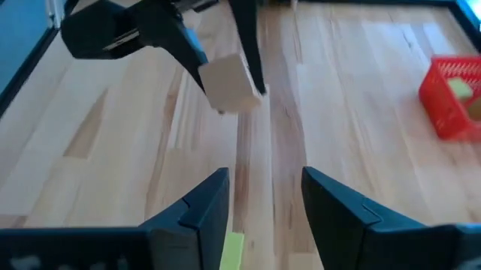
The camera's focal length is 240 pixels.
Does the right half of the photo contain less or more of the green block at pixel (x=461, y=89) than the left half?
a: less
b: more
b
Looking at a see-through print of this image from behind, is the green block at pixel (x=461, y=89) to the right or left of the tan block at pixel (x=233, y=94)?
a: right
b: left
b
If you set aside whichever of the green block at pixel (x=461, y=89) and the tan block at pixel (x=233, y=94) is farther from the camera, is the tan block at pixel (x=233, y=94) what remains?
a: no
b: yes
b
Is the claim 'the green block at pixel (x=461, y=89) is nearer the camera than the tan block at pixel (x=233, y=94)' false?
a: no
b: yes
b
